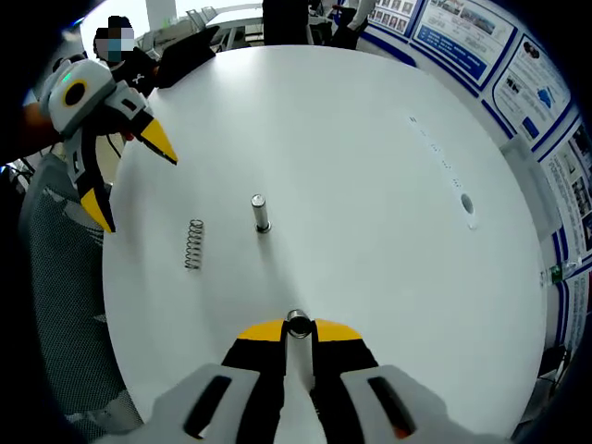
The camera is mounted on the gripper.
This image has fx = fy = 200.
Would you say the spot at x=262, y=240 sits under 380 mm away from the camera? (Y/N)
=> Y
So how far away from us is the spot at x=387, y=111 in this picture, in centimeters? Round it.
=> It's roughly 32 cm from the lens.
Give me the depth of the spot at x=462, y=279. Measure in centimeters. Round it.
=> Maybe 20 cm.
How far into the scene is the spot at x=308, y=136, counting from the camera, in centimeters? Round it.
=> Depth: 26 cm.
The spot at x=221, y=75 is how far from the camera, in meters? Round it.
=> Around 0.32 m.
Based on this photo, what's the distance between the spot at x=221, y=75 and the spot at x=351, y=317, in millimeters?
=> The distance is about 526 mm.
